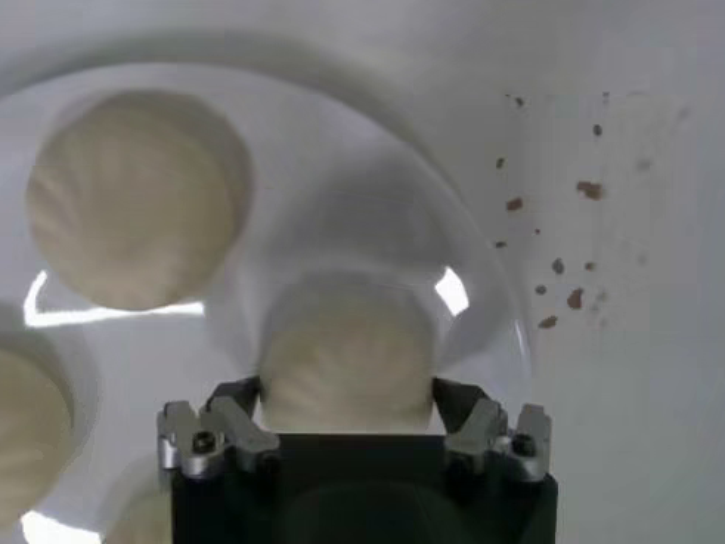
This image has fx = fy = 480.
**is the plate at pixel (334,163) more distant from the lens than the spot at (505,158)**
nope

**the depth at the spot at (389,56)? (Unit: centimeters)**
Roughly 23.1 cm.

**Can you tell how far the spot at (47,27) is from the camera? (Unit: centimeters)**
20.2 cm from the camera.

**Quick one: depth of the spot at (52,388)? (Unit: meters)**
Approximately 0.209 m.

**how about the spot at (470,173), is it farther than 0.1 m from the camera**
yep

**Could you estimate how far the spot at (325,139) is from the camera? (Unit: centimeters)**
About 20.7 cm.

